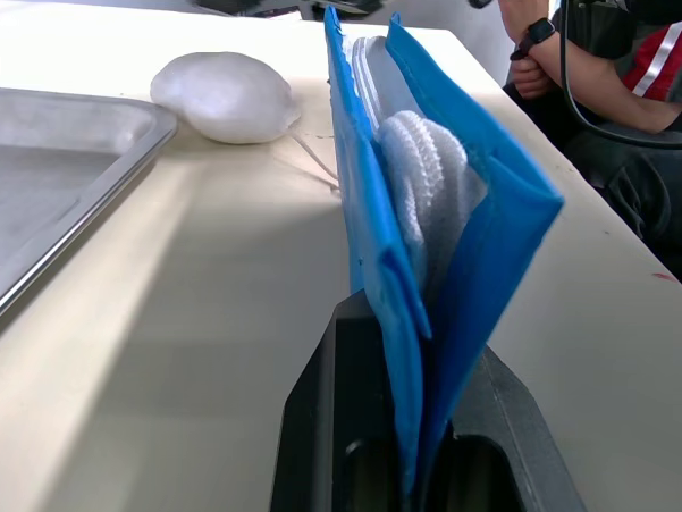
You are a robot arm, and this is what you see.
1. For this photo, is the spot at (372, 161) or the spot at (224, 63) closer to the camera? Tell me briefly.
The spot at (372, 161) sits closer.
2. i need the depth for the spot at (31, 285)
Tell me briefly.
That's 16.3 cm.
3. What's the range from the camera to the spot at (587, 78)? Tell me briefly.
I'd estimate 80.4 cm.
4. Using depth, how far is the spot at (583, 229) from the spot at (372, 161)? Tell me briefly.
About 18.4 cm.
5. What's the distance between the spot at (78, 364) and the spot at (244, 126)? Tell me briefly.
That's roughly 16.1 cm.
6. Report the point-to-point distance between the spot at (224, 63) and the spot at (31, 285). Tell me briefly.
Just about 15.9 cm.
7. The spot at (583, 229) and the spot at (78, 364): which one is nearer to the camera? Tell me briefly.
The spot at (78, 364) is in front.
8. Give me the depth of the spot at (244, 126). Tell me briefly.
I'd say 25.6 cm.
